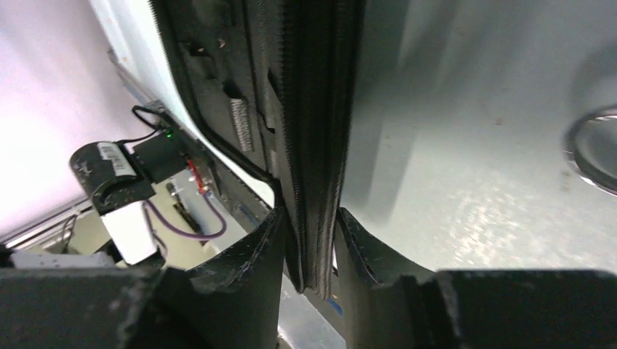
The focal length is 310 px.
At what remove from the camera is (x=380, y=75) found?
0.128 metres

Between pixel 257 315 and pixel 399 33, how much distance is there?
4.03 inches

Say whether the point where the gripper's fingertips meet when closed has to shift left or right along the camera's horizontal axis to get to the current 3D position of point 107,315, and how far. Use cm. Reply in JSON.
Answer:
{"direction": "left", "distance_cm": 2.0}

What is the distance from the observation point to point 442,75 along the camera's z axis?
107mm

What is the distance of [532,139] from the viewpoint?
9.5cm

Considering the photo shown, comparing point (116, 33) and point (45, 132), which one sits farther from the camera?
point (45, 132)

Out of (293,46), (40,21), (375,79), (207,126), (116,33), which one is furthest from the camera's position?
(40,21)

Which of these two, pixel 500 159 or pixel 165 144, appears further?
pixel 165 144

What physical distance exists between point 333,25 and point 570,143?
3.01 inches

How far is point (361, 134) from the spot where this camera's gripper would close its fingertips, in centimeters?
4.6

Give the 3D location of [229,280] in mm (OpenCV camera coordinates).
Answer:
(-17, 22, 66)

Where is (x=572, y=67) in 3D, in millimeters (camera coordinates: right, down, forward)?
(67, -28, 79)

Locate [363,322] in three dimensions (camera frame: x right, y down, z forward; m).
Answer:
(0.011, 0.032, 0.068)

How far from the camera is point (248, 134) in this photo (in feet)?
0.805

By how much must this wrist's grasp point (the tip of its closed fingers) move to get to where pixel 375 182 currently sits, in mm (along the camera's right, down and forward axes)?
(35, -14, 18)

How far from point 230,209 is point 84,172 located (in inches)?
7.28

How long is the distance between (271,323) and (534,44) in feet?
0.347

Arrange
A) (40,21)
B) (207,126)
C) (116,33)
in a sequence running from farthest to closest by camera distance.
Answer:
(40,21) → (116,33) → (207,126)

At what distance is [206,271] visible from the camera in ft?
0.239

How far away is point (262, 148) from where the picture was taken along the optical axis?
0.242m

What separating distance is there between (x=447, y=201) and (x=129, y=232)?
50.1 cm

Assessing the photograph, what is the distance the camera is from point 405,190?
15.3 cm

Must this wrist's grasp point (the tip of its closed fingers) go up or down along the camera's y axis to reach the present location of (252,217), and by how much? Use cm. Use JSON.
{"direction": "down", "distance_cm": 3.5}

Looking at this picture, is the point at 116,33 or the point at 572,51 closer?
the point at 572,51

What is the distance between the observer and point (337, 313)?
31.8 cm

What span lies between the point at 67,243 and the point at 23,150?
0.244 metres

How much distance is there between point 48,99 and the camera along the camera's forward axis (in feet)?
1.914
